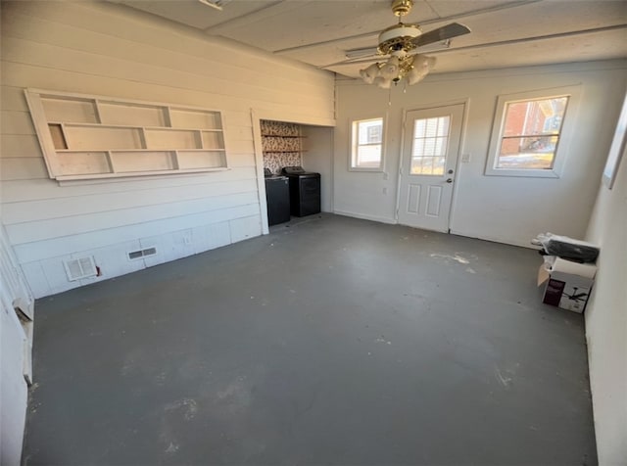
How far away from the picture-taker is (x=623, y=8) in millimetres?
2098

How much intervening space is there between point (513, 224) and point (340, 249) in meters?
2.61

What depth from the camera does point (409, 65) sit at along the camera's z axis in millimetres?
2219

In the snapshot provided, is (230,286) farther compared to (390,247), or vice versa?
(390,247)

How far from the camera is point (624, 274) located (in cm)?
140

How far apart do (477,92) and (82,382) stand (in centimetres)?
539

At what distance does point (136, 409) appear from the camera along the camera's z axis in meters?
1.52

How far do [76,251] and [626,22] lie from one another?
5.57 m

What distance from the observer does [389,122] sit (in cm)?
486

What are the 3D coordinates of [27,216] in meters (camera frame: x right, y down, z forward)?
(-2.70, -0.15, 2.54)

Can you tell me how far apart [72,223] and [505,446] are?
12.8ft

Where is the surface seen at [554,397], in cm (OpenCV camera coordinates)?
(139, 95, 155)

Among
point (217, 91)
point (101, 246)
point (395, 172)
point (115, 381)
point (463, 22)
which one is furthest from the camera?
point (395, 172)

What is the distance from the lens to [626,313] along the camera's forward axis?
1239 mm

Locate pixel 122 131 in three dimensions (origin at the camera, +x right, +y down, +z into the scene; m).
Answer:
(-2.10, -1.12, 2.96)

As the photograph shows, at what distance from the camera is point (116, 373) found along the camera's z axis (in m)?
1.78

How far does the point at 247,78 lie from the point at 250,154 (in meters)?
1.04

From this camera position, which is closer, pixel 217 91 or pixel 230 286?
pixel 230 286

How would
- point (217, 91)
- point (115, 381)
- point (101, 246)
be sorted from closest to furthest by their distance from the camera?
1. point (115, 381)
2. point (101, 246)
3. point (217, 91)

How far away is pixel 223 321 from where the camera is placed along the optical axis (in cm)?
231

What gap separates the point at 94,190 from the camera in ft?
9.37

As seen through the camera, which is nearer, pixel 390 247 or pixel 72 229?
pixel 72 229

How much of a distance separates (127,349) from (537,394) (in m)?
2.74
